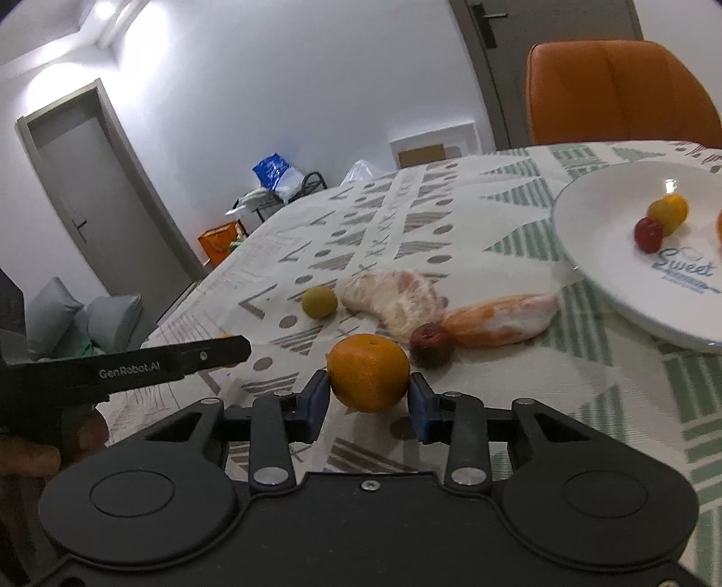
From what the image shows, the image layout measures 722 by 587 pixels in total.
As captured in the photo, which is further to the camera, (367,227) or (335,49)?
(335,49)

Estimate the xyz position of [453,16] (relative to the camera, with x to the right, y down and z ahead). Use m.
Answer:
(0.368, -1.259, 1.080)

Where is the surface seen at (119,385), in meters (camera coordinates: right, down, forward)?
(-0.123, 0.043, 0.127)

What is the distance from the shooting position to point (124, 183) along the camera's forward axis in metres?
2.003

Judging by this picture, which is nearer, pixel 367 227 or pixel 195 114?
pixel 367 227

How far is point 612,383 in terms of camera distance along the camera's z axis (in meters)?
0.129

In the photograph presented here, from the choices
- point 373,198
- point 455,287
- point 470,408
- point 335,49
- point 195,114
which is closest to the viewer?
point 470,408

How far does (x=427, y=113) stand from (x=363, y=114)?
335mm

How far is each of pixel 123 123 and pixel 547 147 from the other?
9.241 feet

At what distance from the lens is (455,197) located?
0.328m

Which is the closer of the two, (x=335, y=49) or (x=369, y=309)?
(x=369, y=309)

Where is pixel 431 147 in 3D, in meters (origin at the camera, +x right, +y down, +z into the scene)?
(0.298, -0.743, 1.525)

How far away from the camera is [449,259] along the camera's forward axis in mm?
254

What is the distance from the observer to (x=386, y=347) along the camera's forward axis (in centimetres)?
13.7

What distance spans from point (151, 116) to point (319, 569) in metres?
2.879

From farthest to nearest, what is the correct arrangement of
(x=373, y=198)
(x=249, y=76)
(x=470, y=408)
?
(x=249, y=76), (x=373, y=198), (x=470, y=408)

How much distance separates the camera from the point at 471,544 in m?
0.039

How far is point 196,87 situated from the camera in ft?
5.456

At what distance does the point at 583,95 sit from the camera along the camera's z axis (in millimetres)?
469

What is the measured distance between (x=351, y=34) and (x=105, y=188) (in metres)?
2.043

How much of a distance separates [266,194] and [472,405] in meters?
2.041

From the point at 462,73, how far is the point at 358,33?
1.789ft

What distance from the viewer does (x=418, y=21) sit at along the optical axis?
114.6 centimetres
